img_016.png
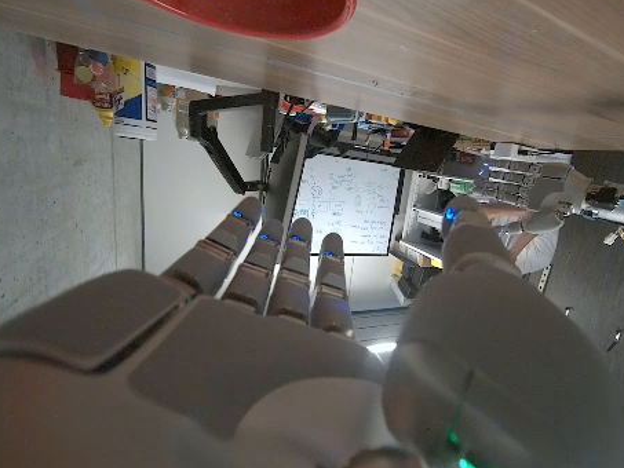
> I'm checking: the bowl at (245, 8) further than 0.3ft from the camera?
yep
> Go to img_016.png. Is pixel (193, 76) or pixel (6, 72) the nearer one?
pixel (6, 72)
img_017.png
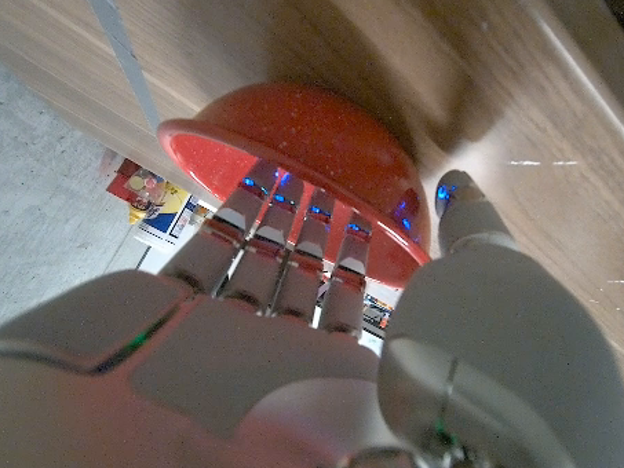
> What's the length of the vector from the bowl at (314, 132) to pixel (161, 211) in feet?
3.2
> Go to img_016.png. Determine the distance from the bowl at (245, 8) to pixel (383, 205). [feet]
8.1
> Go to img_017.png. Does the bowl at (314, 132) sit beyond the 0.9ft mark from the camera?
nope
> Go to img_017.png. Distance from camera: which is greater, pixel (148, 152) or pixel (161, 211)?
pixel (161, 211)
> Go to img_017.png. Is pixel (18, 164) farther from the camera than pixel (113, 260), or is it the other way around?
pixel (113, 260)
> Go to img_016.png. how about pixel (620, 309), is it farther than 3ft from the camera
yep
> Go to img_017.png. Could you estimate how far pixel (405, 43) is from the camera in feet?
0.3
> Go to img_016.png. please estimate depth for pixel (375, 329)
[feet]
9.1
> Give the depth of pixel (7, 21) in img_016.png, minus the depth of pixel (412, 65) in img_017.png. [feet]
1.4
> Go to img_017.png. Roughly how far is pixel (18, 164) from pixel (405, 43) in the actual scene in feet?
2.5
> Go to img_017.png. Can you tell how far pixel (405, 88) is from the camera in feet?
0.4
